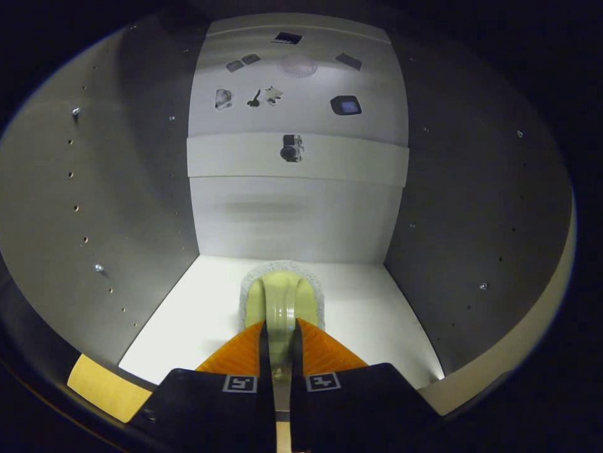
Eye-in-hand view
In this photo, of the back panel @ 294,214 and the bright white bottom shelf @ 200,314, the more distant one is the back panel.
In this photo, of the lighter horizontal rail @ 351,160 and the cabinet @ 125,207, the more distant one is the lighter horizontal rail.
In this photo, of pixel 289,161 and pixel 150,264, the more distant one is pixel 289,161.
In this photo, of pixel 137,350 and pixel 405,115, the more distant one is pixel 405,115.
